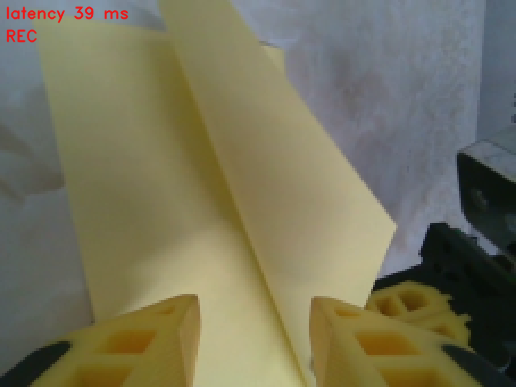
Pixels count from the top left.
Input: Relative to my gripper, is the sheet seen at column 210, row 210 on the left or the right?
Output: left
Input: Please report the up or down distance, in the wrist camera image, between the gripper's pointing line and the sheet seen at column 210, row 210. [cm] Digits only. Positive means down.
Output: -1.5
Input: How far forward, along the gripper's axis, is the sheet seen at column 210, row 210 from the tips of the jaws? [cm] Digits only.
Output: 3.6
